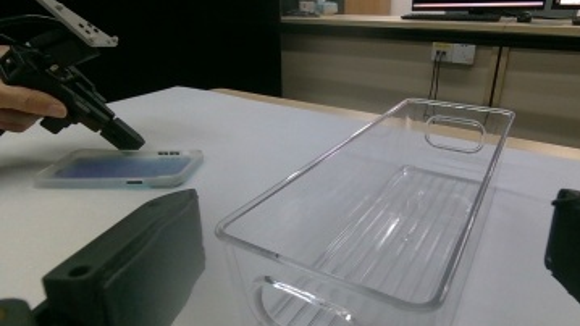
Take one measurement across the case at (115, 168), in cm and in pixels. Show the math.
Real span ≈ 15.8 cm
Opposite edges: (46, 168), (197, 168)
Apparent span = 197 - 46 = 151 px
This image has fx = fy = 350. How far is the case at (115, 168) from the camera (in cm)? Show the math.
Depth = focal length * real span / apparent span = 350 * 15.8 / 151 = 36.6 cm
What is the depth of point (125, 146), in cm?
39.7
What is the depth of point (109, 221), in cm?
28.6
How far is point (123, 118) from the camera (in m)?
0.539
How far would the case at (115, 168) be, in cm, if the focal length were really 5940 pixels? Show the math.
Depth = focal length * real span / apparent span = 5940 * 15.8 / 151 = 621.5 cm
